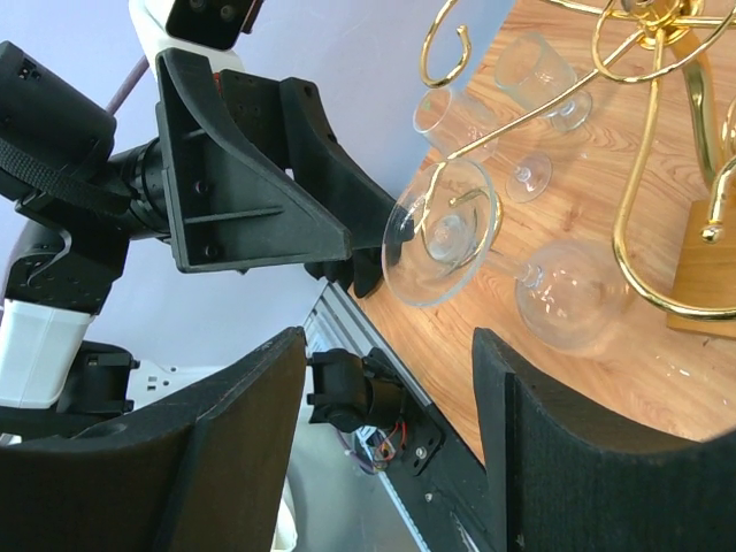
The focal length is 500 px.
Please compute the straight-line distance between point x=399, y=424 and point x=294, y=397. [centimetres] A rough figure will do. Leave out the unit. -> 54
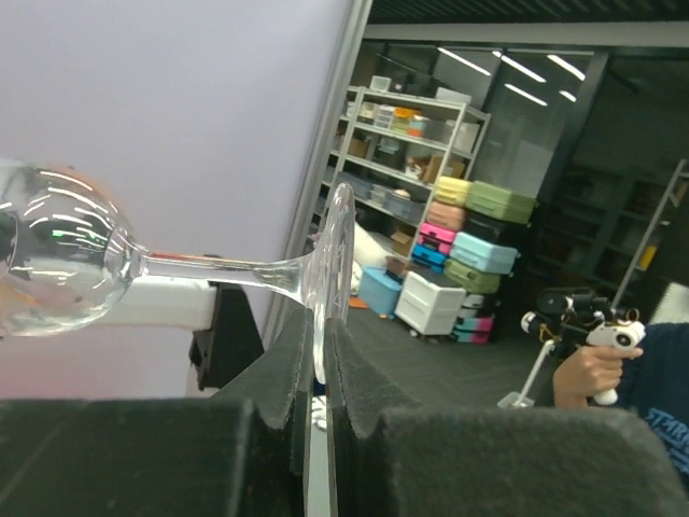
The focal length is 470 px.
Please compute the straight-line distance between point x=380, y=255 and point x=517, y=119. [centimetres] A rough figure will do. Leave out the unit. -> 183
